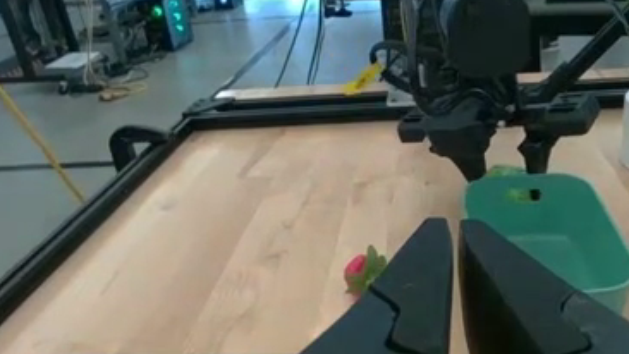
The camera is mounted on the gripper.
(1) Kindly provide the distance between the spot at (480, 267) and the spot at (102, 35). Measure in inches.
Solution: approx 201.9in
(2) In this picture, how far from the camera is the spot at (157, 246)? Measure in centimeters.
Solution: 56.2cm from the camera.
